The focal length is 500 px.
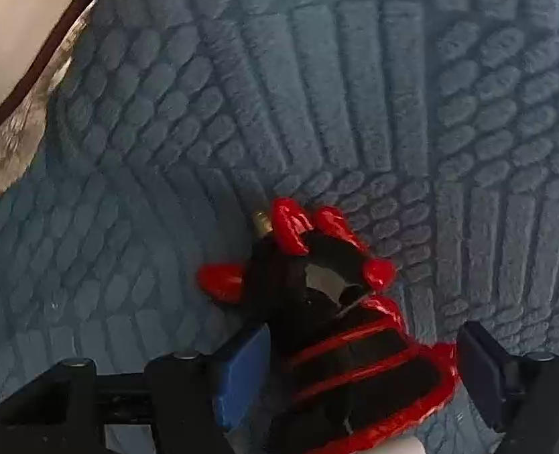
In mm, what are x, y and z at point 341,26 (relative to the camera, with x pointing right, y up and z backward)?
(12, 41, -95)

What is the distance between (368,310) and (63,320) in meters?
0.090

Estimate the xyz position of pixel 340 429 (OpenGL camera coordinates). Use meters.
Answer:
(0.015, -0.054, -0.126)

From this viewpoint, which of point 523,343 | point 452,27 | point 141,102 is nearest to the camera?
point 452,27

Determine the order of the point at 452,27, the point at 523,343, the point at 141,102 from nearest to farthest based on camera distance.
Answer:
the point at 452,27 < the point at 141,102 < the point at 523,343

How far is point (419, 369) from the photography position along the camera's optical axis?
0.132 m

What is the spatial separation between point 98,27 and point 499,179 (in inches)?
3.95

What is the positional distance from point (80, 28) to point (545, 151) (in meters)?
0.114

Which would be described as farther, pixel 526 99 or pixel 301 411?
pixel 301 411

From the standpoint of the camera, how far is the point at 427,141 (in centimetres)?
11.2

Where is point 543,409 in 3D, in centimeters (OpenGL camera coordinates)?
(4.4, -3.2, -7.4)

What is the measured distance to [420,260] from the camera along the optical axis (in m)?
0.145

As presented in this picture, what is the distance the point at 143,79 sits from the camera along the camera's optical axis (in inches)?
4.27

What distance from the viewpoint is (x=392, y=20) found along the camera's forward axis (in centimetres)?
9.2

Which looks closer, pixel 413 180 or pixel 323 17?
pixel 323 17

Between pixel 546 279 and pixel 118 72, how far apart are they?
0.429 feet

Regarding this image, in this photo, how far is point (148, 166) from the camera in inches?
5.15

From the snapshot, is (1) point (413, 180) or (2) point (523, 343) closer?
(1) point (413, 180)

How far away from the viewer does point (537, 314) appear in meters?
0.148

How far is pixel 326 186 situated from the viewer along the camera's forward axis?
0.131m

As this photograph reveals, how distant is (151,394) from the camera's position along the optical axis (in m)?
0.090

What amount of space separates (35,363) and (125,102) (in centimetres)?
7.7

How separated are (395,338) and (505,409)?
4.4cm
